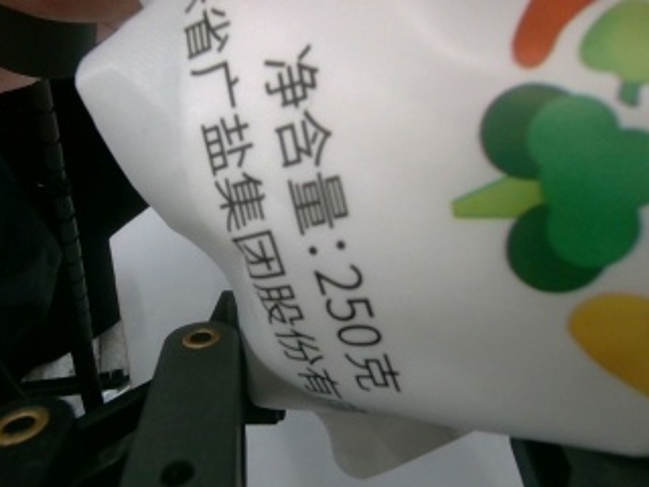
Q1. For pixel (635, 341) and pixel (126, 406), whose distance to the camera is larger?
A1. pixel (126, 406)

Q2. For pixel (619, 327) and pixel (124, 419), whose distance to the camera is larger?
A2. pixel (124, 419)

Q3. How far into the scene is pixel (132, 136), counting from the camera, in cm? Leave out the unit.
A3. 7

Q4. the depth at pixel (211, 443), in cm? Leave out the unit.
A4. 6

